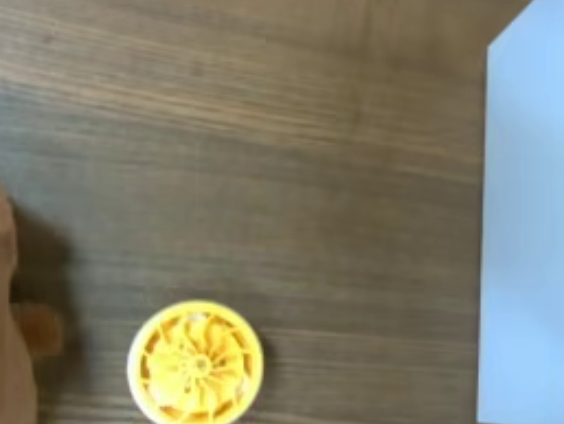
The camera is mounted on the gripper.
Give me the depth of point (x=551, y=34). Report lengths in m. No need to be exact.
~0.29 meters.
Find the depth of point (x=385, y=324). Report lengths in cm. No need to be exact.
~32 centimeters.
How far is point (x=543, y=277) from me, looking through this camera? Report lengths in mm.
~276 millimeters.
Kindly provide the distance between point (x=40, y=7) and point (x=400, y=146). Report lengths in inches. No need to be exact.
~7 inches.
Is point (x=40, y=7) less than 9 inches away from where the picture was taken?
No.
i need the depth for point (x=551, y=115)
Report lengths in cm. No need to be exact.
~29 centimeters.
